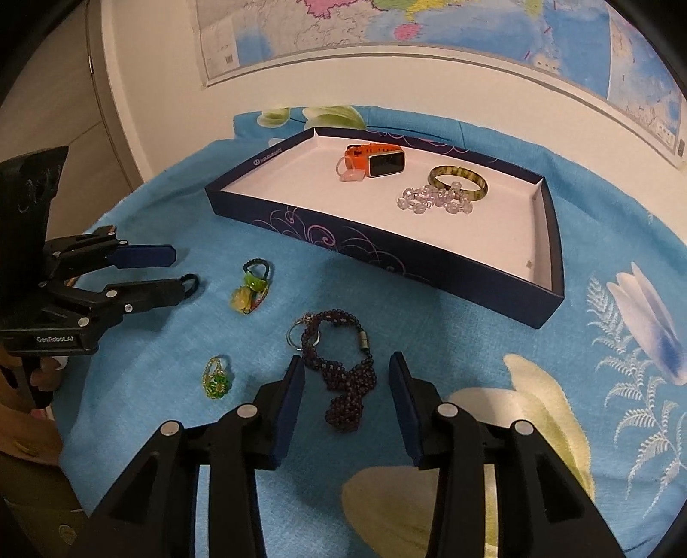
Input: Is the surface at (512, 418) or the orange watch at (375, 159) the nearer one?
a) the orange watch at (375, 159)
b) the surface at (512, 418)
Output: b
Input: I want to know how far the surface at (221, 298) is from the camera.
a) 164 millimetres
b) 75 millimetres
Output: a
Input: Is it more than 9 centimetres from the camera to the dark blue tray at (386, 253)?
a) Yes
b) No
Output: a
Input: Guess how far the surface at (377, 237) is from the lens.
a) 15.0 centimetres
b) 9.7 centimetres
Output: a
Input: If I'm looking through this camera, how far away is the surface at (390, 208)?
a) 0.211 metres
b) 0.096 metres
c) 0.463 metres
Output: a
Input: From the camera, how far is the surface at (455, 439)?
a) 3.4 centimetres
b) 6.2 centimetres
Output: b
